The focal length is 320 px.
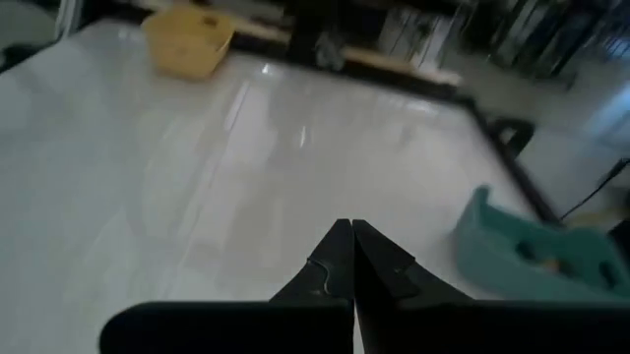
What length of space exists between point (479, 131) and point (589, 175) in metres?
2.556

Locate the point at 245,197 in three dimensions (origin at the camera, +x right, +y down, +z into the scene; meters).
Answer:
(-0.078, 0.019, 0.345)

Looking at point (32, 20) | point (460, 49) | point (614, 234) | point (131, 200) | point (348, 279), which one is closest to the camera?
point (348, 279)

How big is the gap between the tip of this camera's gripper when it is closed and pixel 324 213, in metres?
0.245

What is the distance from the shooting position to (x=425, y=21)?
1176mm

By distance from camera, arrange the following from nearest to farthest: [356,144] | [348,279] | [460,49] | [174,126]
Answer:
[348,279], [174,126], [356,144], [460,49]

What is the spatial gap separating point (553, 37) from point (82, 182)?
505.5 cm

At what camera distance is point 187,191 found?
0.331 meters

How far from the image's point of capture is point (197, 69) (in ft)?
1.579

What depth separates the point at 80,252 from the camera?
0.844ft

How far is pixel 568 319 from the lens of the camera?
34 mm

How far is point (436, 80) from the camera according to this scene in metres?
0.711

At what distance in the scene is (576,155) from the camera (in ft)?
8.631

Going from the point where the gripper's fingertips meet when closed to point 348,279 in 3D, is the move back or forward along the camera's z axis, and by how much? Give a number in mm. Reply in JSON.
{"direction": "back", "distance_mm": 43}

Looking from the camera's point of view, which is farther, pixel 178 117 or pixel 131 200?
pixel 178 117

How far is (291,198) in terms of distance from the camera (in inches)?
14.17

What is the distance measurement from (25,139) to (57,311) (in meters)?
0.209

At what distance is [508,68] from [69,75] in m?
4.754

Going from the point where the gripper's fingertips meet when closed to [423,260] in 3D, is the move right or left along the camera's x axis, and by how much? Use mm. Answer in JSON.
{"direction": "right", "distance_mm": 102}

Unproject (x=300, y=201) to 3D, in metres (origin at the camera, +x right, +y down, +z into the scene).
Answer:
(-0.019, 0.025, 0.359)

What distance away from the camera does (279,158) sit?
40.4 centimetres

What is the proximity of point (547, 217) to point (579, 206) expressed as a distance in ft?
6.961

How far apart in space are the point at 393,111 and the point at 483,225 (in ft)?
0.887

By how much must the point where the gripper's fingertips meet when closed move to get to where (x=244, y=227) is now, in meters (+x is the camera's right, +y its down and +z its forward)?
(-0.083, 0.029, 0.206)

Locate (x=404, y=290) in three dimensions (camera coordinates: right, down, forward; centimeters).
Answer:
(1.6, 2.1, 6.1)

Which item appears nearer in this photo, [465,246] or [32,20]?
[465,246]

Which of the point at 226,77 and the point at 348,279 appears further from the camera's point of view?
the point at 226,77
